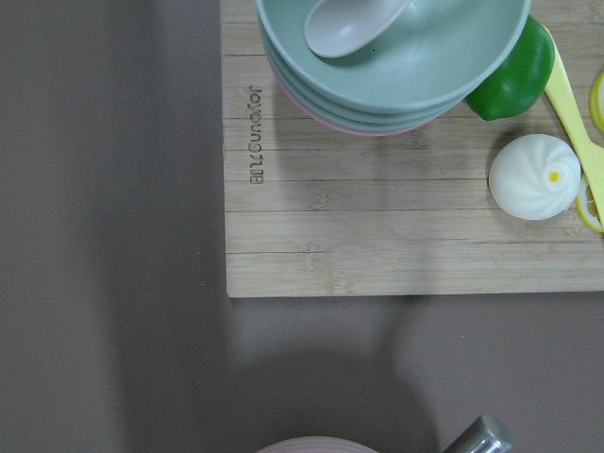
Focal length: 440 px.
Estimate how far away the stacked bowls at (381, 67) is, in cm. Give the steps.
True size ~ 11.2 cm
Opposite edges: (272, 67), (495, 67)
Size in pixels = 495 - 272 = 223 px
Depth = focal length * true size / size in pixels = 440 * 11.2 / 223 = 22.1 cm
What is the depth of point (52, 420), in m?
0.342
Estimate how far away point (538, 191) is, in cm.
28.9
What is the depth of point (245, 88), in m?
0.313
